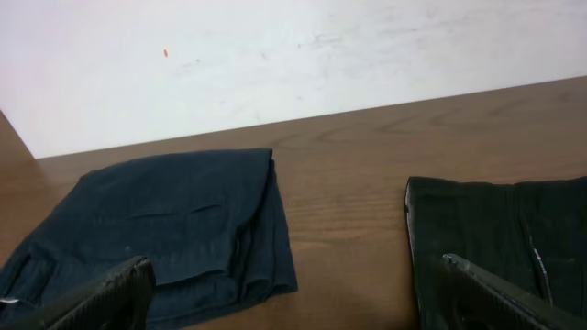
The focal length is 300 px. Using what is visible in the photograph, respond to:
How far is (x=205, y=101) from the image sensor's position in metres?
0.57

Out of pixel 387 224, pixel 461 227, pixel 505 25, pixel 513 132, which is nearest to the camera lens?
pixel 461 227

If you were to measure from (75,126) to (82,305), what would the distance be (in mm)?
664

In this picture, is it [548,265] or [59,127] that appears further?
[59,127]

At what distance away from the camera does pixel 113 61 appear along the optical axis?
1.726ft

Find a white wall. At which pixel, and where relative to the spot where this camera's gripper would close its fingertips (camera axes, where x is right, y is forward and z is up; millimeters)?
(274, 55), offset (-38, 443, 232)

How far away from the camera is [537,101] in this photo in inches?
20.88

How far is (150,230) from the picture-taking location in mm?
297

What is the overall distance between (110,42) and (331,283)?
0.53 meters

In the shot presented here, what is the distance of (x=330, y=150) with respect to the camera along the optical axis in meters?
0.48

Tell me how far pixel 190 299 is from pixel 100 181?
0.21 m

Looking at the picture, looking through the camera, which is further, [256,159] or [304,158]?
[304,158]

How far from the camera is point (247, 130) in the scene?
1.943ft

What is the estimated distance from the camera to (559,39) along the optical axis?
55.0cm

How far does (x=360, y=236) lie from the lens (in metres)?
0.32

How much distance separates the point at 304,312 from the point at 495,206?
0.725ft

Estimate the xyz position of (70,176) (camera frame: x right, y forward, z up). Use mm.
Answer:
(-408, 532, -20)

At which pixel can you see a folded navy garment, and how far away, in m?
[174, 220], 0.305 m

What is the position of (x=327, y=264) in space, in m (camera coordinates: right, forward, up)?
(0.031, 0.294, -0.098)

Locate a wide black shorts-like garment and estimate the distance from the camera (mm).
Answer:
(500, 239), 276 mm
